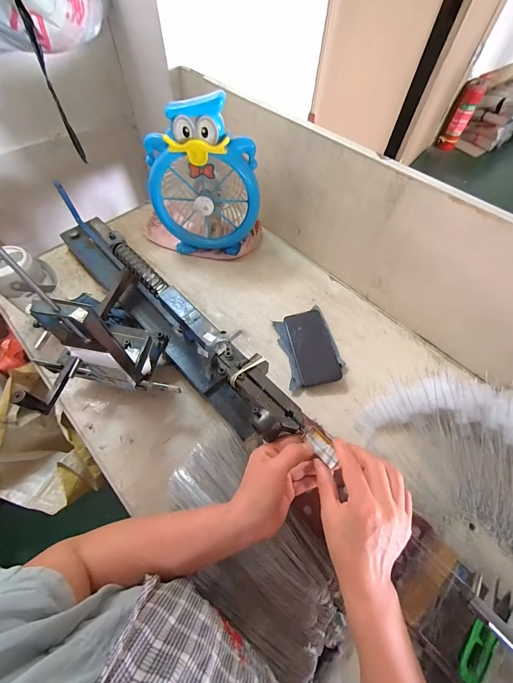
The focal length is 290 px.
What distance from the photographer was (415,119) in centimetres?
186.8

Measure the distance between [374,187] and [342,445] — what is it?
43.8cm

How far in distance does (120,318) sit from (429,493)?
2.151 feet

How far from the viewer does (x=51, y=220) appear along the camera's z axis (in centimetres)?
100.5

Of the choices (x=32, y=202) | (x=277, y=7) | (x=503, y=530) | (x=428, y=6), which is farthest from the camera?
(x=428, y=6)

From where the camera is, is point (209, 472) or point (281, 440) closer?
point (281, 440)

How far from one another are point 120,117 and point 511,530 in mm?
1381

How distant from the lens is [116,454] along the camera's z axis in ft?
1.64

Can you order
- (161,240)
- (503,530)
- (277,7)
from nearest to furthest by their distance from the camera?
(503,530) < (161,240) < (277,7)

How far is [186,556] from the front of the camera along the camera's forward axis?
0.995ft

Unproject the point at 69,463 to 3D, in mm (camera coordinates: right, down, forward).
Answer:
(-354, 231, 558)

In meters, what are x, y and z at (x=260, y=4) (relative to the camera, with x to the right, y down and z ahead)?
(0.014, -1.087, 0.951)

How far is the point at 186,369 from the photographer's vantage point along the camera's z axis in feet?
1.73

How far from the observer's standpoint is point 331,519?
299 mm

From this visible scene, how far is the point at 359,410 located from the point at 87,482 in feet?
1.76

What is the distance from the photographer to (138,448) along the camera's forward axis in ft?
1.66

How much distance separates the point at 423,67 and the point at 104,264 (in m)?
2.08

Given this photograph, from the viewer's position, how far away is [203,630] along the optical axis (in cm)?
25.2

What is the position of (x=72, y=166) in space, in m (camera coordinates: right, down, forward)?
(-0.596, -0.568, 0.956)

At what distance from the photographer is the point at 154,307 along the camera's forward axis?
1.941 ft

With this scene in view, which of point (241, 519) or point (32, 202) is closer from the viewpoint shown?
point (241, 519)

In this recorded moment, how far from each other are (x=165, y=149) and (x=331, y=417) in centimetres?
58.3

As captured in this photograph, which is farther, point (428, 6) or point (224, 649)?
point (428, 6)
